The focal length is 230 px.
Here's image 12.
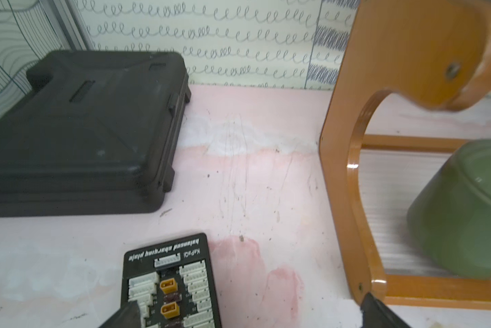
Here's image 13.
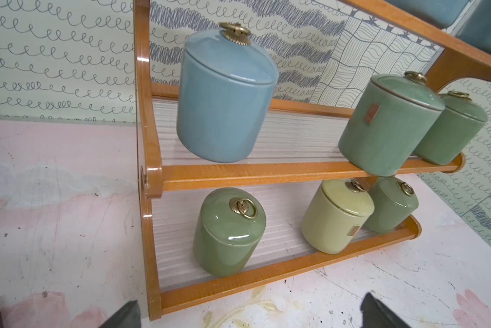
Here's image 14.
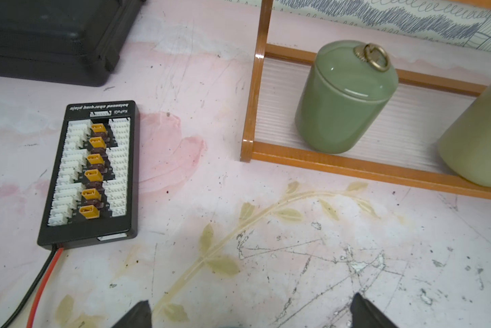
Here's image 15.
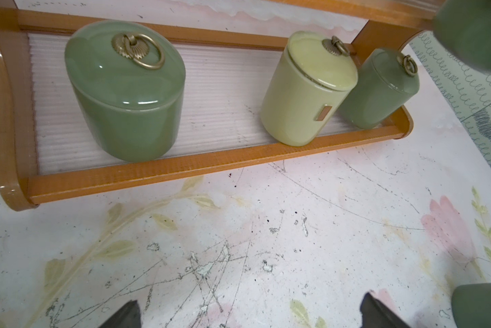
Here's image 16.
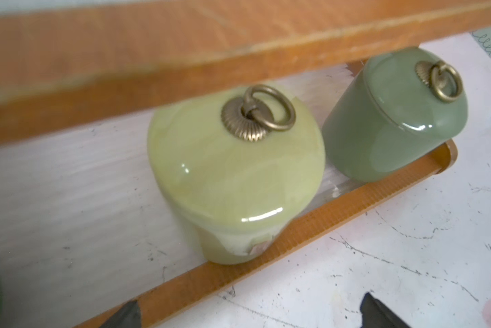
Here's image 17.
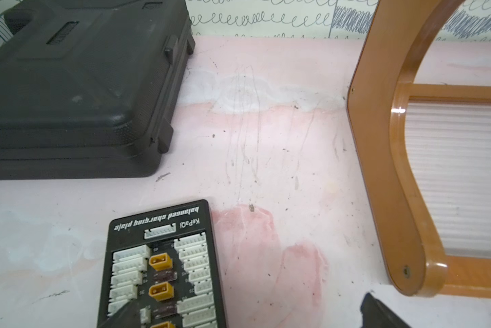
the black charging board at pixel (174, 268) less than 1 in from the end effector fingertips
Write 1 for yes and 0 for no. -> 0
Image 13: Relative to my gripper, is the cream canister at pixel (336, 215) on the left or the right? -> right
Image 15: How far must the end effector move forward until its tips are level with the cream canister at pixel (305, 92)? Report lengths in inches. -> approx. 6.6 in
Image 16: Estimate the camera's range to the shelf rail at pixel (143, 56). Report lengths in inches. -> approx. 1.5 in
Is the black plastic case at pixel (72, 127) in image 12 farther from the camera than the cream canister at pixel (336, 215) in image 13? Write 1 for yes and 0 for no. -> 0
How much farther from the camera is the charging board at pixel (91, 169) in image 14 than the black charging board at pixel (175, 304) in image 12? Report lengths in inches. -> 1.9 in
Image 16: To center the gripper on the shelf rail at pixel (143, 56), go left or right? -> left
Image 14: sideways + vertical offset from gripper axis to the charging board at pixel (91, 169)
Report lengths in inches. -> left by 5.8 in; up by 0.2 in
